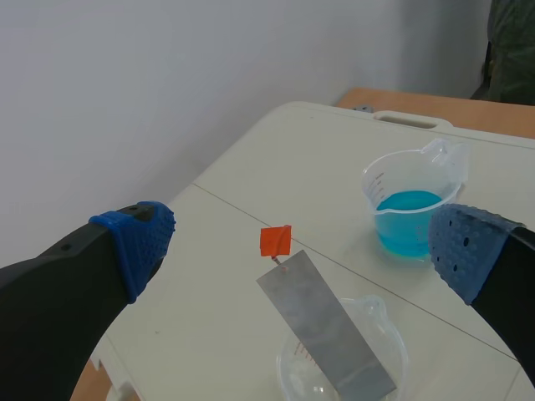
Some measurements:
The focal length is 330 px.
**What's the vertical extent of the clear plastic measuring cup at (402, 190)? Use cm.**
Its top is 8.4 centimetres up.

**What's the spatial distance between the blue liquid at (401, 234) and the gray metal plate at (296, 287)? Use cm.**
~13.6 centimetres

